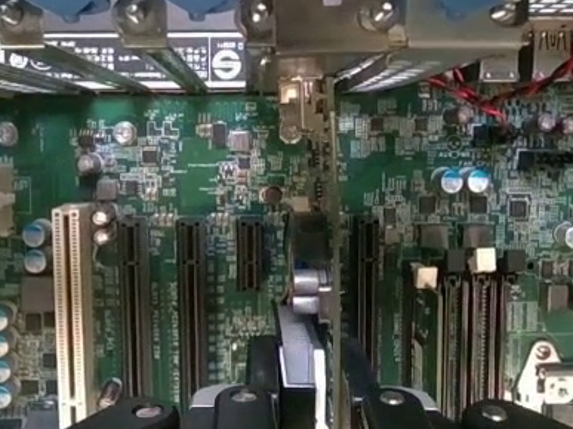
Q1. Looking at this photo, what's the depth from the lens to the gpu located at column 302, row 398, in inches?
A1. About 5.0 inches.

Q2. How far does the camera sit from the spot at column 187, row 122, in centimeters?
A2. The camera is 20.3 centimeters from the spot at column 187, row 122.

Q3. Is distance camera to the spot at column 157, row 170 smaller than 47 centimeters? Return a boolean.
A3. true

